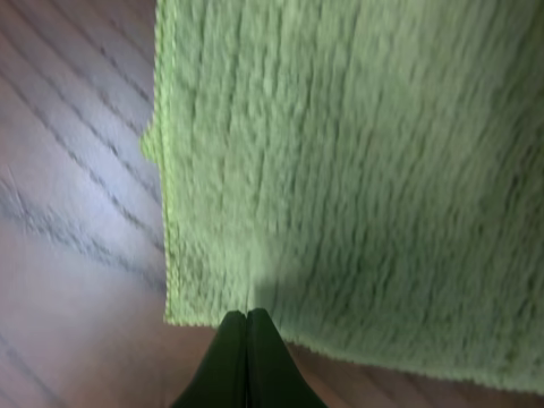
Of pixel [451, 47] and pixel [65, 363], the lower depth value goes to pixel [451, 47].
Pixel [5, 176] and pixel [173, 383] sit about 0.085 m from each other.
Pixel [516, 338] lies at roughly 0.107 m from the camera.
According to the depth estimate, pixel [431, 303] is 0.104 m from the camera.
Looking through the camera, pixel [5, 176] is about 0.102 m away.
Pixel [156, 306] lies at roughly 0.112 m from the camera.
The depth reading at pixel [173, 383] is 0.121 m.
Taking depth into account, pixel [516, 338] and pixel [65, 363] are 0.140 m apart.
